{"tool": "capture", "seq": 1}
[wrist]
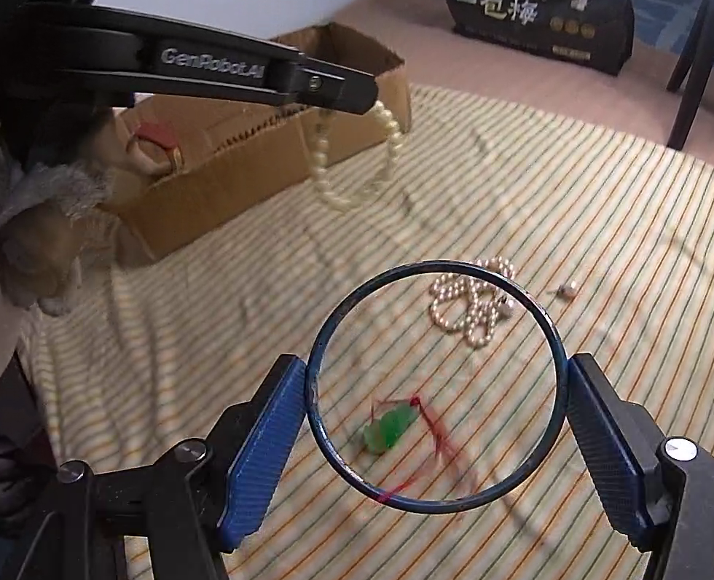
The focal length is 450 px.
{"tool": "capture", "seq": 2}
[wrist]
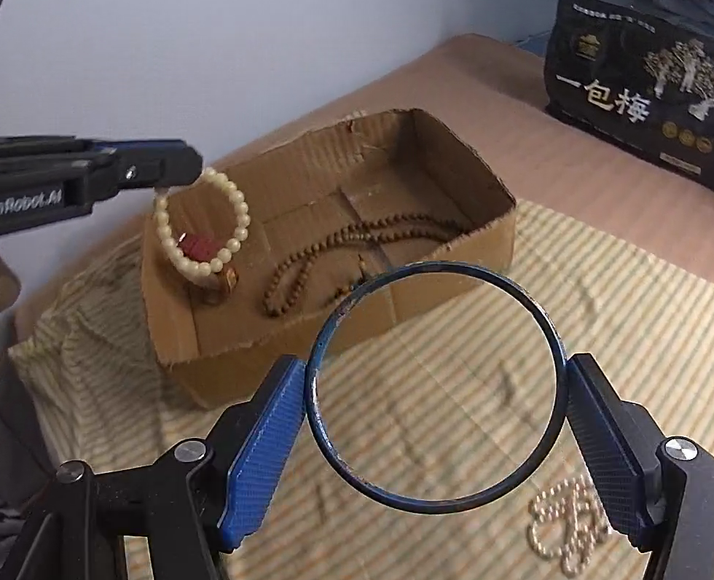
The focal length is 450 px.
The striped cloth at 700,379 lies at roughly 0.229 m from the camera.
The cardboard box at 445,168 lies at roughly 0.365 m from the camera.
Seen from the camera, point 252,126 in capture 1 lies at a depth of 0.410 m.
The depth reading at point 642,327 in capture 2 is 0.266 m.
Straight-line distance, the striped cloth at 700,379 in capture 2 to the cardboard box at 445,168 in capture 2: 0.263 m.
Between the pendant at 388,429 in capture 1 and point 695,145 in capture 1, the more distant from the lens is point 695,145 in capture 1.
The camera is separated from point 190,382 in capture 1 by 0.257 m.
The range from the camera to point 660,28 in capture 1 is 0.496 m.
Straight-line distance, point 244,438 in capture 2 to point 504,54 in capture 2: 0.633 m.
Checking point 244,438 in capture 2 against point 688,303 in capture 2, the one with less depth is point 244,438 in capture 2.
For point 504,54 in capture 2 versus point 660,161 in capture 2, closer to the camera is point 660,161 in capture 2.
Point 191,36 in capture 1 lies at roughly 0.092 m from the camera.
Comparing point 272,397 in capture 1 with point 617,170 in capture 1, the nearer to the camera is point 272,397 in capture 1.
